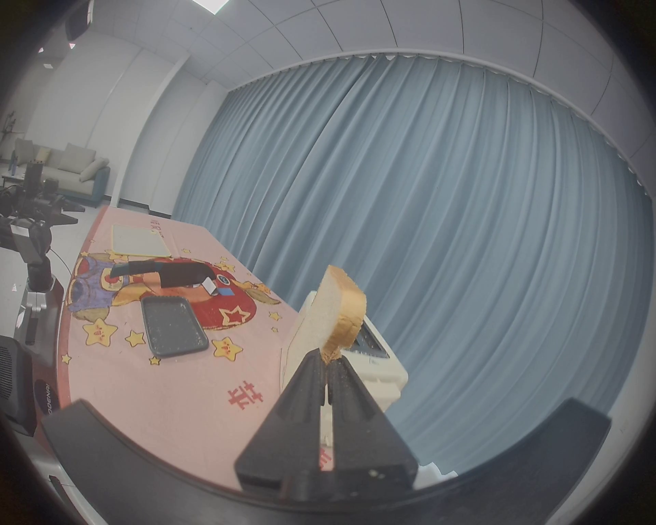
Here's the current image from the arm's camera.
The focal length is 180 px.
measured depth of the spot at pixel (391,292) - 35.5 in.
distance camera to the spot at pixel (189,159) - 97.1 in.
measured distance the spot at pixel (246,368) to the spot at pixel (461,340) - 36.8 in.
